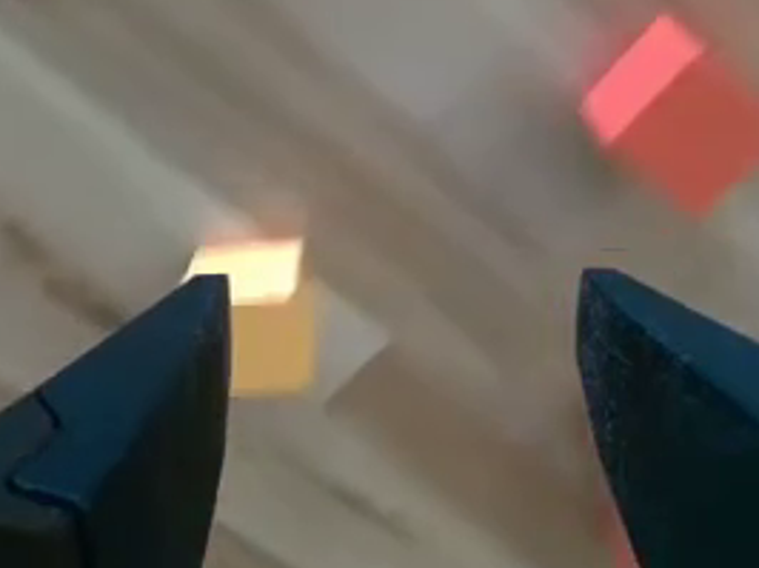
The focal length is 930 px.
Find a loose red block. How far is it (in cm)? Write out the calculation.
Position in the image: (683, 112)
Opposite edges: (616, 58), (739, 181)
Apparent size = sqrt((739 - 616)^2 + (181 - 58)^2) = 174 px
True size ≈ 4.2 cm
Distance from the camera = focal length * true size / apparent size = 930 * 4.2 / 174 = 22.4 cm
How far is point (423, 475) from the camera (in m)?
0.29
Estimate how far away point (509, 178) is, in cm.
25.1
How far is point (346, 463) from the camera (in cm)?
29.0
